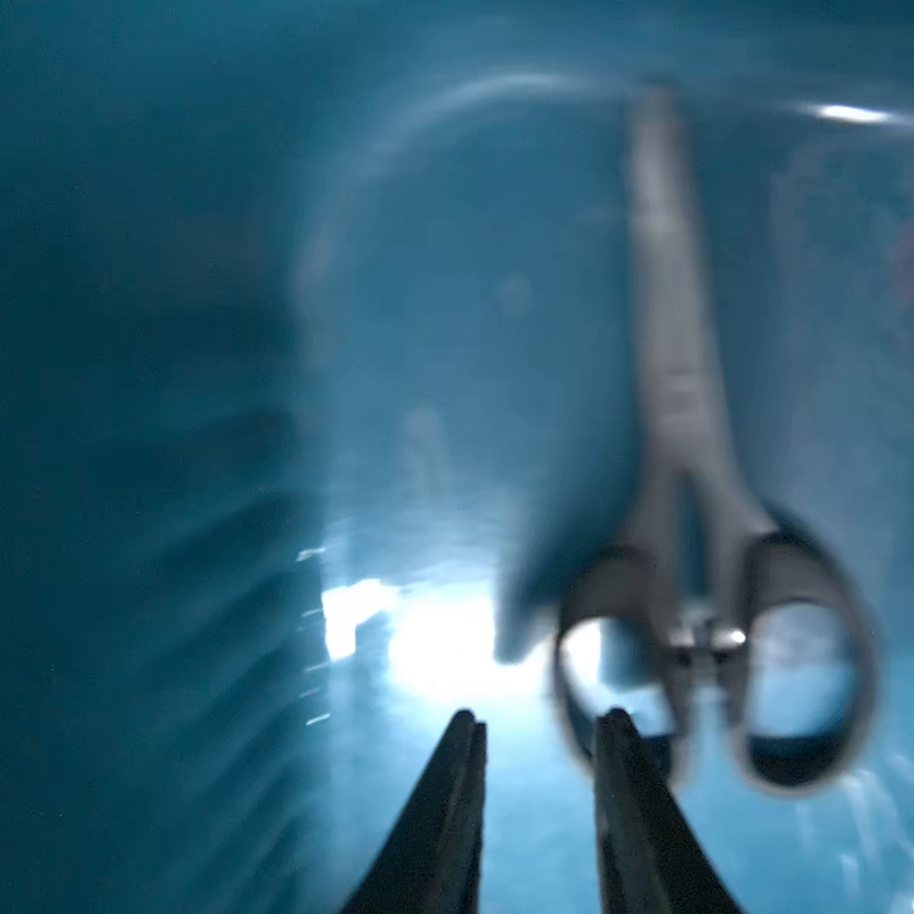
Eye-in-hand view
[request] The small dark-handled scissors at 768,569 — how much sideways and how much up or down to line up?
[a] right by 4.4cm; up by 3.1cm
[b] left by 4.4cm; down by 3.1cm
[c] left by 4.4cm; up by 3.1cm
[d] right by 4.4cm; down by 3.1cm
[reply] [a] right by 4.4cm; up by 3.1cm
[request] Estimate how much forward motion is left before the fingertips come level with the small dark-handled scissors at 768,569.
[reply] 0.9cm
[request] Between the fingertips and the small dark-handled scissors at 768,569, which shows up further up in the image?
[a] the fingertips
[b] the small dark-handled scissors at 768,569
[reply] [b] the small dark-handled scissors at 768,569
